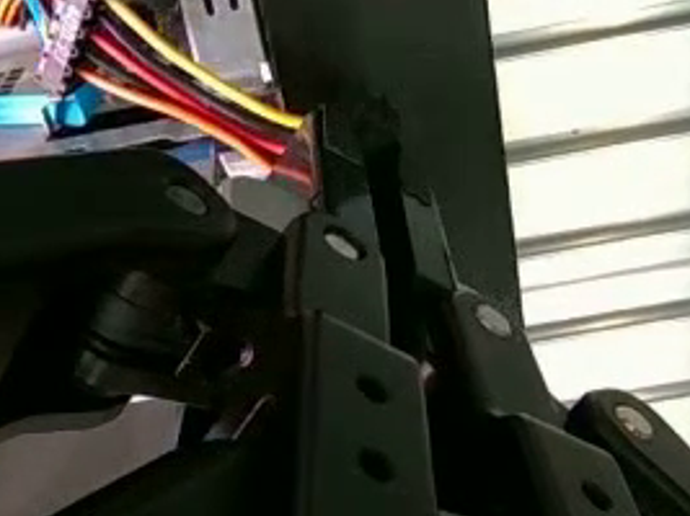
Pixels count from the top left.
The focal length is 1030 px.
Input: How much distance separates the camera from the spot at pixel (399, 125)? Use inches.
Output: 7 in
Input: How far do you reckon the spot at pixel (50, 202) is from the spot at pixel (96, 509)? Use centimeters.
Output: 3 cm
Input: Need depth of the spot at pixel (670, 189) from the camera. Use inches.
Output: 15 in
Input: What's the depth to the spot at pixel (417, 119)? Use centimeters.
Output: 17 cm
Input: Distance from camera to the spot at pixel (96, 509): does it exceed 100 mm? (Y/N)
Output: N
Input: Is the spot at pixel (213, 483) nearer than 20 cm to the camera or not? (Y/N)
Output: Y
